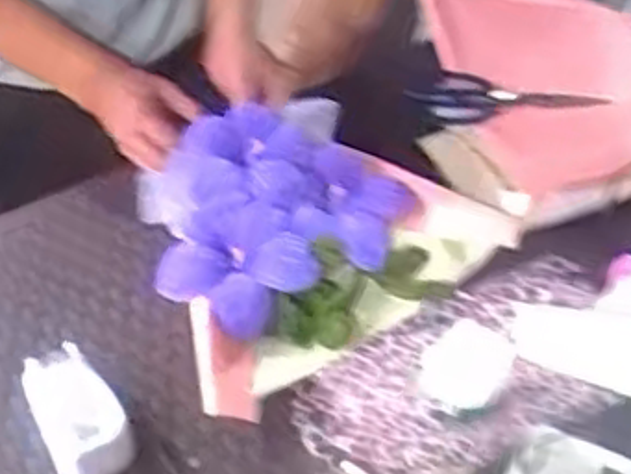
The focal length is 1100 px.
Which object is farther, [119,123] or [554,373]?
[119,123]

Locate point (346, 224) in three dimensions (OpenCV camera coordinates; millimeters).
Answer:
(26, -10, 913)

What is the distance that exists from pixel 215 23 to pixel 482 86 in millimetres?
287

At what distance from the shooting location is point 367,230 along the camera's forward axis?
91.7 centimetres

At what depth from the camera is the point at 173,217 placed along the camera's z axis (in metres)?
0.891

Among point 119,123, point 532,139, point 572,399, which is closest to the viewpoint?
point 572,399

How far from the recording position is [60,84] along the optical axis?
1005 millimetres

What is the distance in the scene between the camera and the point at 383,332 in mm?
876

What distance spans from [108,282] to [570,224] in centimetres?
41.1

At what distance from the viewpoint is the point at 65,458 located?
0.795 m

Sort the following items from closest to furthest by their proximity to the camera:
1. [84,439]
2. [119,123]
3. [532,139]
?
[84,439] < [119,123] < [532,139]

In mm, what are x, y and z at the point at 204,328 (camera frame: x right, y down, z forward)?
(-84, 70, 830)

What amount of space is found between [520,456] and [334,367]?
0.520ft

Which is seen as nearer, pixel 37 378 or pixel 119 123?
pixel 37 378

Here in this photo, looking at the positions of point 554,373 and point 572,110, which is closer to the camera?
point 554,373

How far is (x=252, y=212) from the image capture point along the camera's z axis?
888 mm

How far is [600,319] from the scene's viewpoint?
87.5cm

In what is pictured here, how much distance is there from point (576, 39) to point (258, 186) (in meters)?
0.582

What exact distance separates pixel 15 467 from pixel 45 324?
0.132 metres

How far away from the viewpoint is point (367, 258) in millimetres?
918

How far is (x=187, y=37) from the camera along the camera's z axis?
3.580 ft

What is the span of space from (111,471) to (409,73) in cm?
58.0

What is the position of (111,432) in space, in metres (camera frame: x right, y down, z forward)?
(-0.146, 0.140, 0.782)
